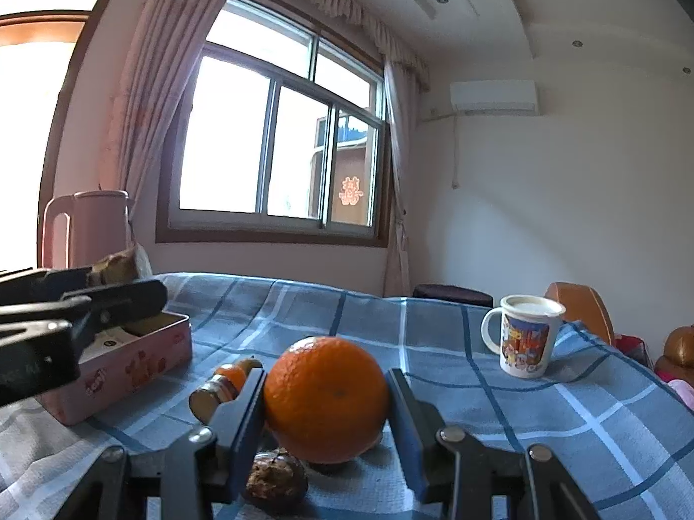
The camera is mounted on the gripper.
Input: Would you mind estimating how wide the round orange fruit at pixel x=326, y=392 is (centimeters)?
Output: 4.2
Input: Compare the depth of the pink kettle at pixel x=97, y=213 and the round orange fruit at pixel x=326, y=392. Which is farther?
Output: pink kettle
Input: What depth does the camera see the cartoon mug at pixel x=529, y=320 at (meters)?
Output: 0.317
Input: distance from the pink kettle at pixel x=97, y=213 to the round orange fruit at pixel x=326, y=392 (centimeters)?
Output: 55.0
